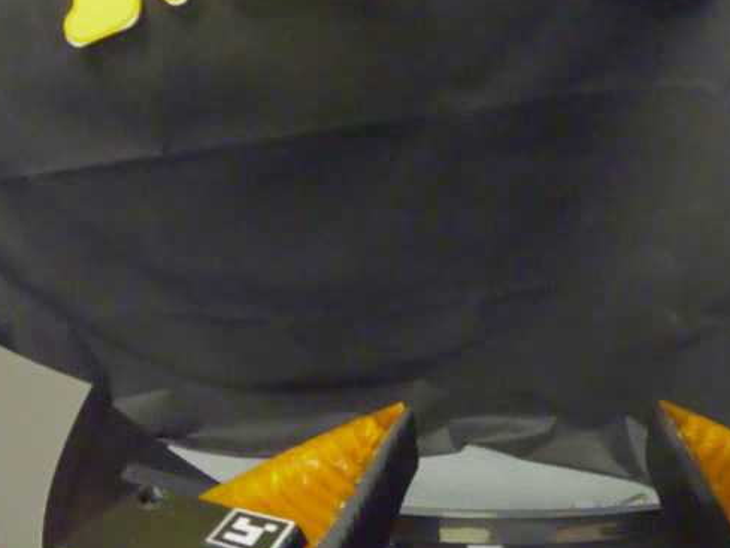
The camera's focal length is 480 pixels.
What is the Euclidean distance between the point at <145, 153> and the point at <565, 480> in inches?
44.6in.

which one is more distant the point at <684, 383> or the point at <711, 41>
The point at <684, 383>.

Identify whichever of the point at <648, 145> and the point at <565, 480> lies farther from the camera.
The point at <565, 480>.

